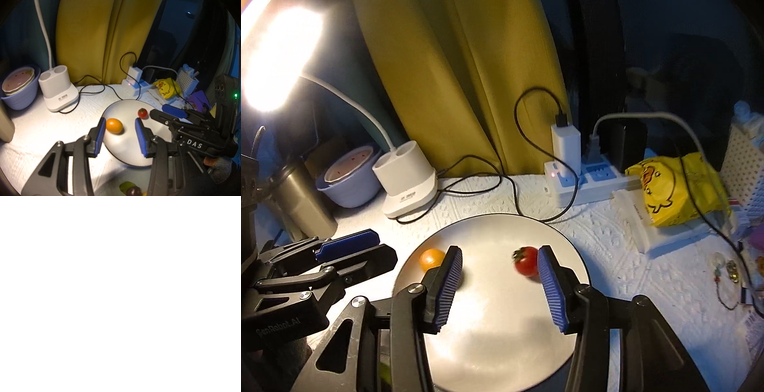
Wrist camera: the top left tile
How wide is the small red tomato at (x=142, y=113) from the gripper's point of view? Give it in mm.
approximately 25 mm
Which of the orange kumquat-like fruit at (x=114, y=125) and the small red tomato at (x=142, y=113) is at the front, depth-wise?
the orange kumquat-like fruit
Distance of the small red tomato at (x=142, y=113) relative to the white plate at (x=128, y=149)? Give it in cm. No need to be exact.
approximately 9 cm
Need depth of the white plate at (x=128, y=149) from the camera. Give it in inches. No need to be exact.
approximately 7 in
